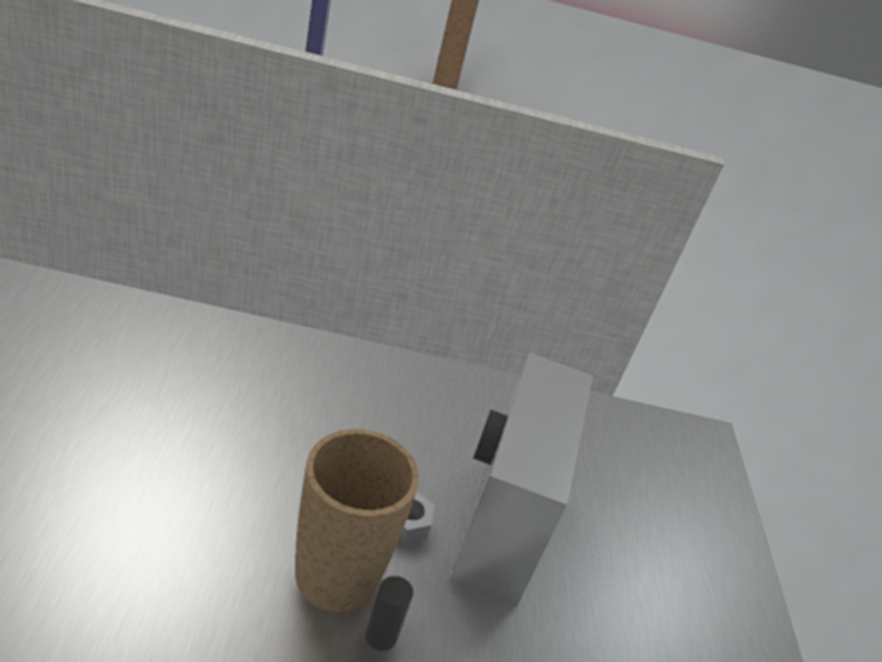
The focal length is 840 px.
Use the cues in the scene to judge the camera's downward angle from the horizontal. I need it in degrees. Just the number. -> 37
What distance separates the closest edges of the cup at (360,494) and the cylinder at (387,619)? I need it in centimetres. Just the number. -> 0.9
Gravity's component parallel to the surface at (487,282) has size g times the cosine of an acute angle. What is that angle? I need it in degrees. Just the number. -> 0
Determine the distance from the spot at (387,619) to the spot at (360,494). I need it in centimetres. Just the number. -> 8.5
